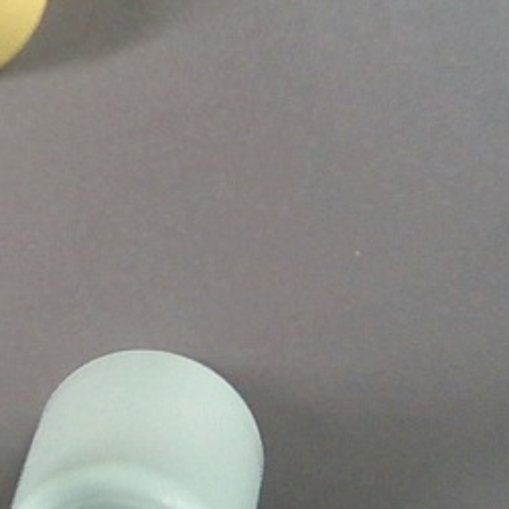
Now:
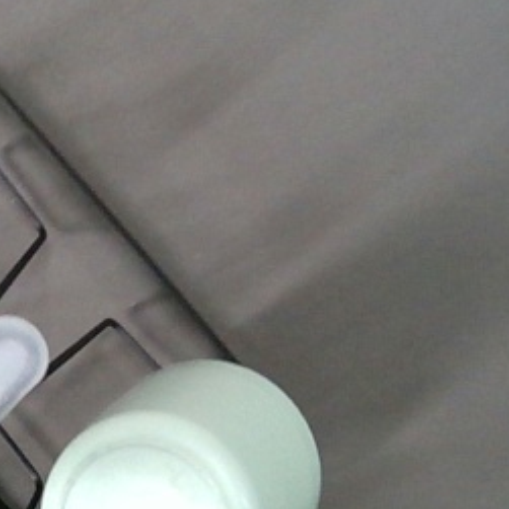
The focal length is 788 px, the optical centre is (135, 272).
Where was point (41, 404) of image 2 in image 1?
out of view
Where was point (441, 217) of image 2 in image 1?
out of view
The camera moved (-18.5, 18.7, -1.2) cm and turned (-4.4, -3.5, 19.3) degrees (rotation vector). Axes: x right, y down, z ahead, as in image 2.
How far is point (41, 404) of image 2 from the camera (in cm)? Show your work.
In image 1: out of view, so can't triangulate
Depth ≈ 35.1 cm
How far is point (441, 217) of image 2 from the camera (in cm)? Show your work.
In image 1: out of view, so can't triangulate
Depth ≈ 32.0 cm
